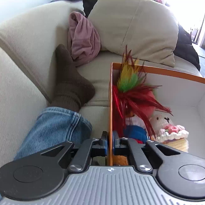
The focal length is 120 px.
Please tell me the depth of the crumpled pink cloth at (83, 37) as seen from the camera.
~362 mm
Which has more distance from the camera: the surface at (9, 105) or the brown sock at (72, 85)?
the brown sock at (72, 85)
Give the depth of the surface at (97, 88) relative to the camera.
~336 mm
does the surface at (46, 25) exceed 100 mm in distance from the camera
yep
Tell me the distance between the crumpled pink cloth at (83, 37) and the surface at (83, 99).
~224 mm
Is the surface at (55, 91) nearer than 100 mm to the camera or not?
nope
